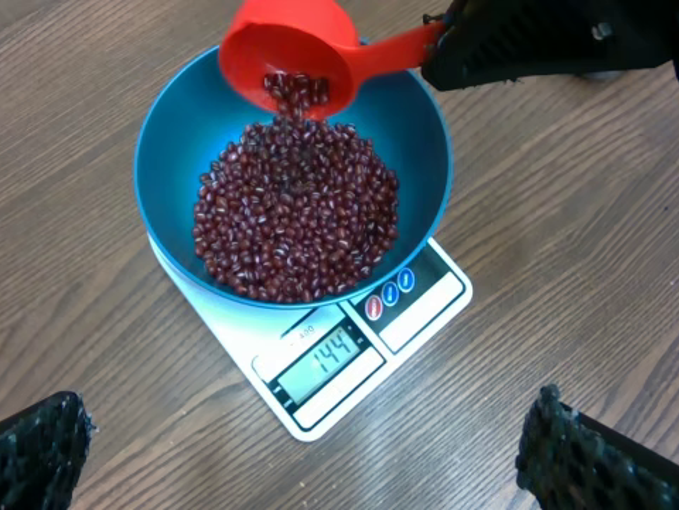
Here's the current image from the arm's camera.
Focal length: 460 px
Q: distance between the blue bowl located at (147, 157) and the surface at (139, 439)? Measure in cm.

My estimate is 17.8 cm.

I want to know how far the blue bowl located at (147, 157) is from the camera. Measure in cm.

I'd say 24.6 cm.

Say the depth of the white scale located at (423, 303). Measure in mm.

The depth is 305 mm.

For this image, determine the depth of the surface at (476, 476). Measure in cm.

That's 28.7 cm.

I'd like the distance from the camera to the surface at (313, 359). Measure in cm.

About 29.0 cm.

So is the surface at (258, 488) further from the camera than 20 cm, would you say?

yes

